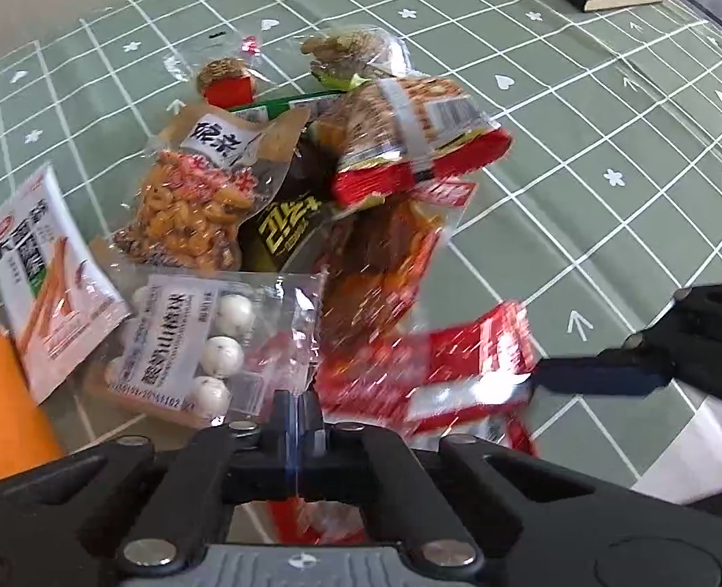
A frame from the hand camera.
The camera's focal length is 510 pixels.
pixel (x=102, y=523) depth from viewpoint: 0.06 m
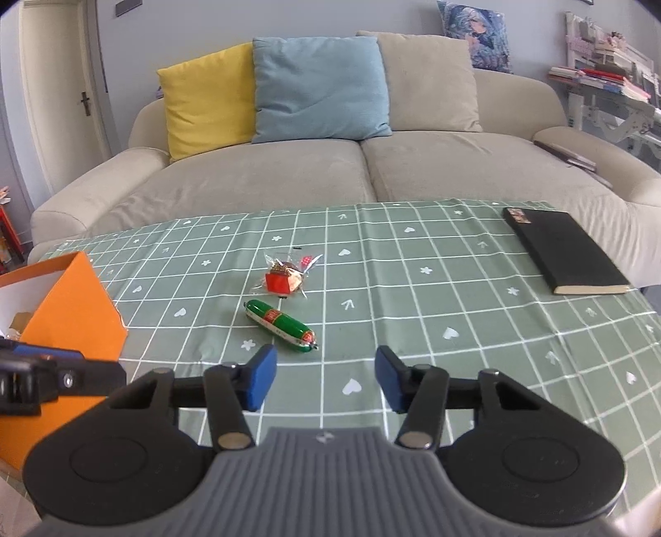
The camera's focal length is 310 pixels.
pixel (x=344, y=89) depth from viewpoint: 0.82 m
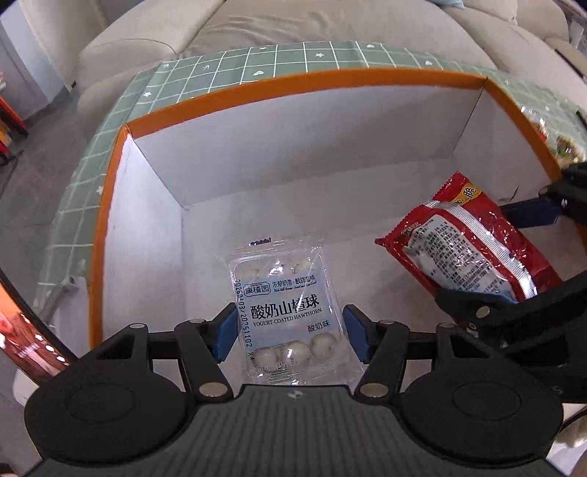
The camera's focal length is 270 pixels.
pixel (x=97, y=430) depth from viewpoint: 0.04 m
